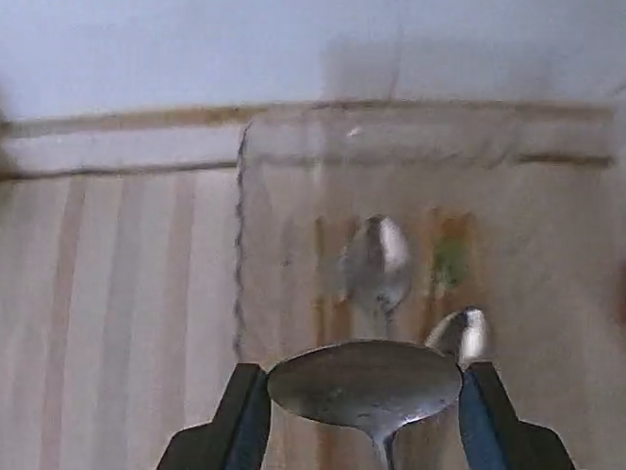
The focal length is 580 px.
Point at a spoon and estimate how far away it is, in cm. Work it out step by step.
Pixel: (375, 260)
Opposite edges: (360, 309), (393, 221)
Apparent size = √((393 − 360)² + (309 − 221)²) = 94 px
Real size ≈ 5.9 cm
Distance from the camera = focal length × real size ÷ apparent size = 580 × 5.9 ÷ 94 = 36.4 cm
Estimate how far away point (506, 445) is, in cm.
8.5
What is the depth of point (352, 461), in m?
0.303
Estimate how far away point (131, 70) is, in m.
0.302
